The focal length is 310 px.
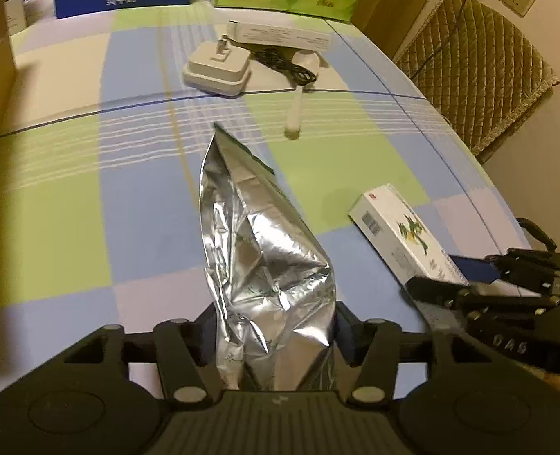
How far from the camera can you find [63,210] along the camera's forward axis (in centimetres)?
18.1

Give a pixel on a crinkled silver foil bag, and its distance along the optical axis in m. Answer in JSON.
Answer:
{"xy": [258, 234], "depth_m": 0.140}

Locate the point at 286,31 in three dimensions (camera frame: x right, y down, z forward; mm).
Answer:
(7, -229, 304)

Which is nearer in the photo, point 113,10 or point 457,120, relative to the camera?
point 113,10

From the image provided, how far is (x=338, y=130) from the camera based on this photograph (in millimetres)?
304

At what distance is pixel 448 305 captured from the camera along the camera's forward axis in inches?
6.70

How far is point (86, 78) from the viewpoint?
0.250m

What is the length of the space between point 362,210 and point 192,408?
19.7 centimetres

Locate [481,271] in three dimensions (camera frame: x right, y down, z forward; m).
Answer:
(0.158, 0.034, 0.199)

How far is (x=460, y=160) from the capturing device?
355mm

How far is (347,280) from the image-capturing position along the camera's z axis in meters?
0.215

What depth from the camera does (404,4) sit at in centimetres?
72.4

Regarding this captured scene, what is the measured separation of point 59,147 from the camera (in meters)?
0.204

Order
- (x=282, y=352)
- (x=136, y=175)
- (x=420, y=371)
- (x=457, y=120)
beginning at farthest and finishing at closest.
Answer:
(x=457, y=120), (x=136, y=175), (x=420, y=371), (x=282, y=352)

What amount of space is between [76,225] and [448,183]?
0.371 meters

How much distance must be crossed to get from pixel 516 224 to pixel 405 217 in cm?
25.2

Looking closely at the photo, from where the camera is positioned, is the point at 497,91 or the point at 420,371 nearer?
the point at 420,371

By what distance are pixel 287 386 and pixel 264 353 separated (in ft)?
0.056
